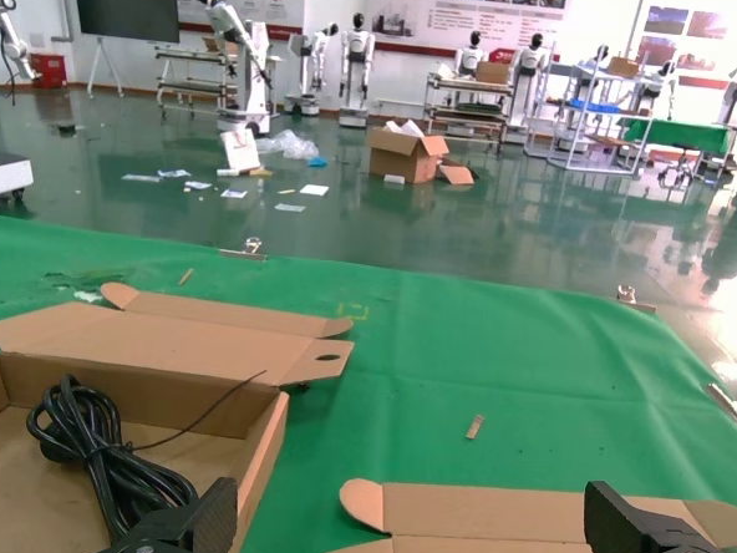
Question: Does the camera see point (293, 199) at a greater distance than point (420, 29)? Reply YES or NO.
Answer: NO.

Question: i need the depth for point (219, 299)
Roughly is fine.
Answer: Depth: 0.6 meters.

Question: Which one is more distant from the lens: point (189, 96) or point (589, 111)?
Answer: The farther one is point (189, 96).

Question: How far into the scene is point (604, 113), counting from the camera? Roughly is fine.
Answer: Looks like 5.3 meters.

Question: Estimate the true distance between point (367, 243) and point (219, 299). Roughly is fine.
Answer: Close to 2.4 meters.

